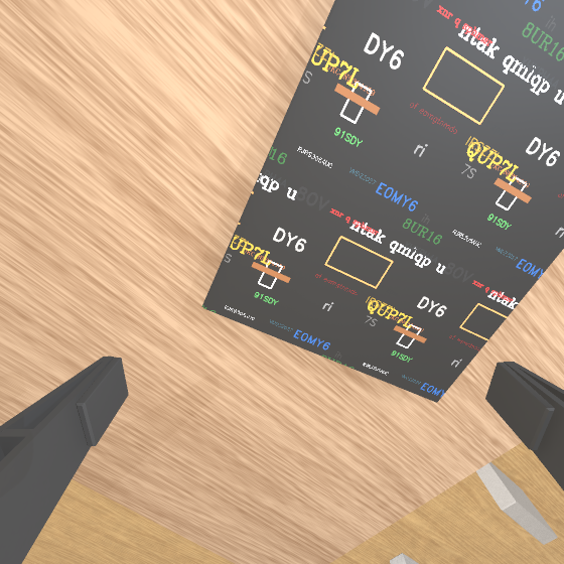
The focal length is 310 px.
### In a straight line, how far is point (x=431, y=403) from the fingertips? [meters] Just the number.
0.17

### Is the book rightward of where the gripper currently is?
Yes.

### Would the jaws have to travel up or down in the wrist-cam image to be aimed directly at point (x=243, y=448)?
down

